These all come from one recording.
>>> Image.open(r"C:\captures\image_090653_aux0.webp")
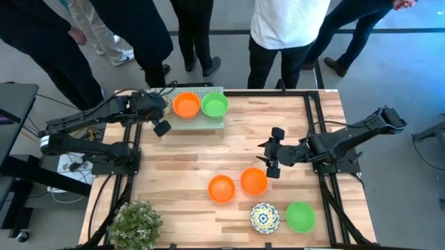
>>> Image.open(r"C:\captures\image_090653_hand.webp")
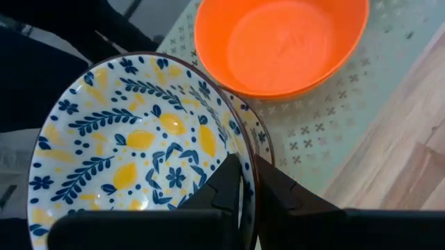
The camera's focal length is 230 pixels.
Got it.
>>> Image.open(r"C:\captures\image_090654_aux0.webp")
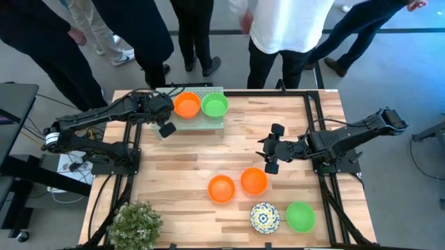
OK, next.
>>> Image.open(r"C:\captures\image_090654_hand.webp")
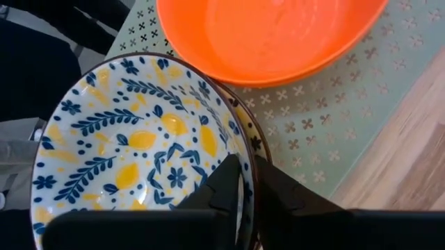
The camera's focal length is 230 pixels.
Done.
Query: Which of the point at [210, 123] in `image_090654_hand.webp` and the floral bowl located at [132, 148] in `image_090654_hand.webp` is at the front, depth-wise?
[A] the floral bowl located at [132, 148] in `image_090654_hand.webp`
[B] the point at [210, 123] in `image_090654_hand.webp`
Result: [B] the point at [210, 123] in `image_090654_hand.webp`
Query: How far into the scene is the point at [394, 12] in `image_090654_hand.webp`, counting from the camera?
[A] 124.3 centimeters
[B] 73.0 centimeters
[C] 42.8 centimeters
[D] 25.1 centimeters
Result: [D] 25.1 centimeters
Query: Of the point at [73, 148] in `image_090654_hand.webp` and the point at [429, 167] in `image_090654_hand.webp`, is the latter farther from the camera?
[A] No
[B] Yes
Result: [B] Yes
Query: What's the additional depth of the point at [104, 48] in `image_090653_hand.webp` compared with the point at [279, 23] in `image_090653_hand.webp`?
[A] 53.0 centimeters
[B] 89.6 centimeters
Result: [B] 89.6 centimeters
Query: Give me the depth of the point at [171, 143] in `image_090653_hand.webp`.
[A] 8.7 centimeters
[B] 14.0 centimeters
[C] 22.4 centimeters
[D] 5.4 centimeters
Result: [B] 14.0 centimeters
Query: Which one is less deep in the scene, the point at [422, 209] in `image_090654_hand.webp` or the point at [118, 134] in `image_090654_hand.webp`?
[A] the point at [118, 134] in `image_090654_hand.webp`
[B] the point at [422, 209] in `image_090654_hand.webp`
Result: [A] the point at [118, 134] in `image_090654_hand.webp`
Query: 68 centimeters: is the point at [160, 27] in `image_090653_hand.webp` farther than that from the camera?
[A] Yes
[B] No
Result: [A] Yes
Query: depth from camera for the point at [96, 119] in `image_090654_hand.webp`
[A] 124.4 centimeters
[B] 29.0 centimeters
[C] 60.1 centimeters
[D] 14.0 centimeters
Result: [D] 14.0 centimeters
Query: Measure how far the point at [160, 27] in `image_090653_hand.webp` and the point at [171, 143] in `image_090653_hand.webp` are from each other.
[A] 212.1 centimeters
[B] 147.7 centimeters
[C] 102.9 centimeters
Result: [B] 147.7 centimeters
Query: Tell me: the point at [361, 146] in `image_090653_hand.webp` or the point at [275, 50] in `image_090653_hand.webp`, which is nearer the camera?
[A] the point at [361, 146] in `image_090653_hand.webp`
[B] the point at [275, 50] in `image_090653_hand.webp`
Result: [B] the point at [275, 50] in `image_090653_hand.webp`
